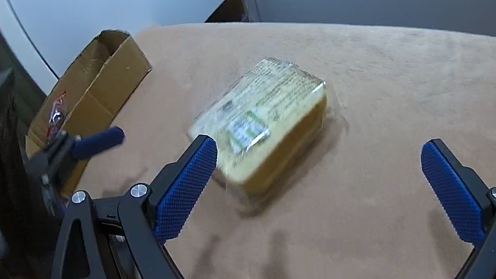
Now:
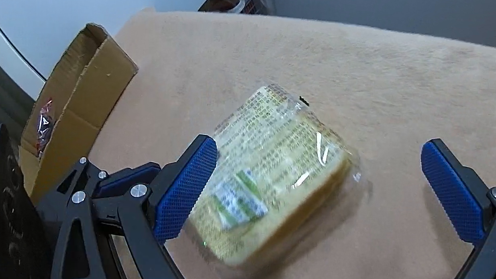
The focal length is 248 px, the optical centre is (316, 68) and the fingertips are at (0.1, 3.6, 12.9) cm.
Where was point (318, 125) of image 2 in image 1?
[304, 73]
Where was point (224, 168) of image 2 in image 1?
[236, 110]
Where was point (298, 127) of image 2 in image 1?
[291, 75]
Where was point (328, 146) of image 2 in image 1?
[313, 83]
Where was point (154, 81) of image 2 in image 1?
[166, 73]
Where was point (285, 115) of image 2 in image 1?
[282, 71]
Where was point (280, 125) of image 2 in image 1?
[278, 77]
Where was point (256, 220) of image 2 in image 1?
[260, 142]
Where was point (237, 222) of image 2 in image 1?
[245, 146]
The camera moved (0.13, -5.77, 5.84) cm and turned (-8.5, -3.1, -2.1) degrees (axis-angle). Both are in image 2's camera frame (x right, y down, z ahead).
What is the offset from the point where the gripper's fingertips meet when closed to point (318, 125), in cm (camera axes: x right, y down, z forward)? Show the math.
In image 1: (304, 73)
Lens distortion: small
With the camera's turn undone = (304, 73) rotated by (8.5, 3.1, 2.1) degrees = (318, 36)
Parallax in y = 36 - 125 = -89 px
Pixels from centre = 36 - 68 = -32 px
Depth = (focal length × move down - pixels from centre × move ahead) / parallax = (248 × (-5.77) - (-32) × 5.84) / (-89) = (-1430.96 - (-186.88)) / (-89) = -1244.08 / (-89) = 14.0 cm
Right of the camera = (x - centre x) × depth / focal length = (318 - 316) × 14.0 / 248 = 0.1 cm
Down from the camera = (y - centre y) × depth / focal length = (125 - 68) × 14.0 / 248 = 3.2 cm
From the fingertips = (right, down, depth) - fingertips = (0.1, 3.2, 14.0) - (0.1, 3.6, 12.9) = (0.0, -0.4, 1.1) cm
Is that point where the fingertips would close? maybe
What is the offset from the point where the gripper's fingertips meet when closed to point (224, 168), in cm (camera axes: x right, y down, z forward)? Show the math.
In image 1: (236, 110)
Lens distortion: too large to triangulate
Estimated depth ≈ 13.3 cm
Right of the camera ≈ -5.5 cm
Down from the camera ≈ 6.0 cm
From the fingertips = (right, down, depth) - fingertips = (-5.5, 6.0, 13.3) - (0.1, 3.6, 12.9) = (-5.6, 2.4, 0.4) cm
Is that point where the fingertips would close? no
